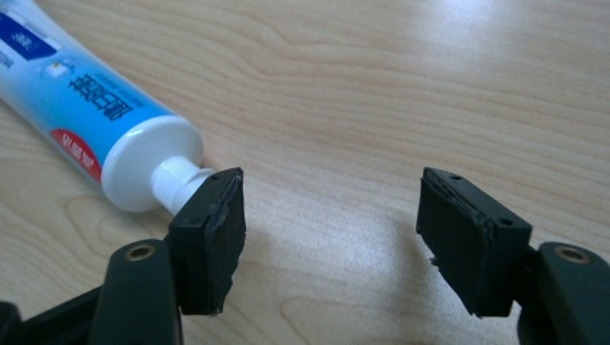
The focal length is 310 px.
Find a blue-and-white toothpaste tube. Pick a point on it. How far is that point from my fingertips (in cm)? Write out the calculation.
Where the fingertips would meet: pixel (329, 190), depth ~ 11.2 cm
Blue-and-white toothpaste tube: pixel (134, 147), depth ~ 9.8 cm
Forward = object depth - fingertip depth = 9.8 - 11.2 = -1.4 cm
Right of the fingertips ~ -6.2 cm
Down from the fingertips ~ -1.4 cm
Distance = sqrt(forward**2 + right**2 + down**2) = sqrt((-1.4)**2 + (-6.2)**2 + (-1.4)**2) = 6.5 cm
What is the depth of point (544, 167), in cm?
12.5
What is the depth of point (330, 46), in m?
0.165
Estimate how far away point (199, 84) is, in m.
0.158
